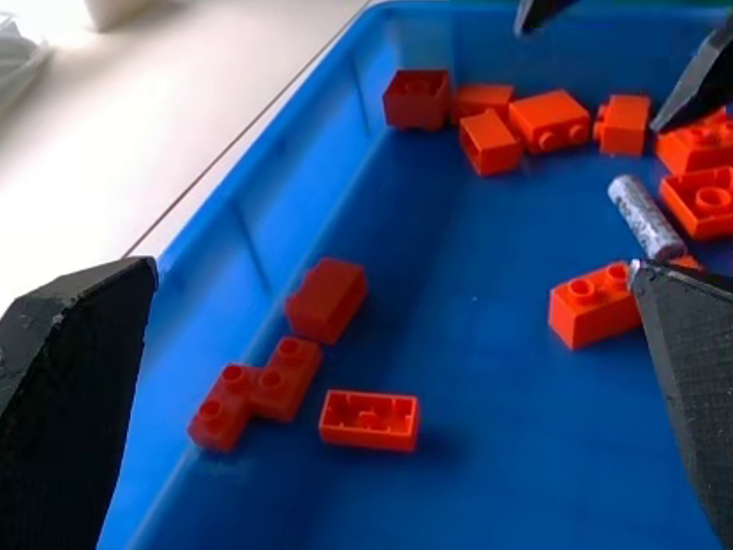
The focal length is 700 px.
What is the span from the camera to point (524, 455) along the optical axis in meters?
0.22

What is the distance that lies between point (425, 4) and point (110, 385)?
1.042 ft

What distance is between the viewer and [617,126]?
319 millimetres

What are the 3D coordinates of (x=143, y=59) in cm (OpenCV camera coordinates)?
(-16.6, -16.1, 49.9)

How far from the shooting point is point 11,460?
6.1cm

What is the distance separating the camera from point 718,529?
8.4 cm

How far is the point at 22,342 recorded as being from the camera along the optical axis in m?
0.07

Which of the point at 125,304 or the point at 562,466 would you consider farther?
the point at 562,466

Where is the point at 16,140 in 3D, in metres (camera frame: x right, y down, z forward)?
(-0.229, -0.088, 0.435)

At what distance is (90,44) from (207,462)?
417 mm

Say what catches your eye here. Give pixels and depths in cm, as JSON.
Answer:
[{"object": "battery", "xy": [645, 217], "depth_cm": 27.5}]

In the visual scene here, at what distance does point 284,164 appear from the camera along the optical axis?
285 millimetres

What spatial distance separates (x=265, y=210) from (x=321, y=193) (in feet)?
0.16

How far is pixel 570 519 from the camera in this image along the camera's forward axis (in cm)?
20.7

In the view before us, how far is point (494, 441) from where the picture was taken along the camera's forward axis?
22.9 centimetres

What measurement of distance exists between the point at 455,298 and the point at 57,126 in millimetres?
310

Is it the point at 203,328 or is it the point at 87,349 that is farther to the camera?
the point at 203,328
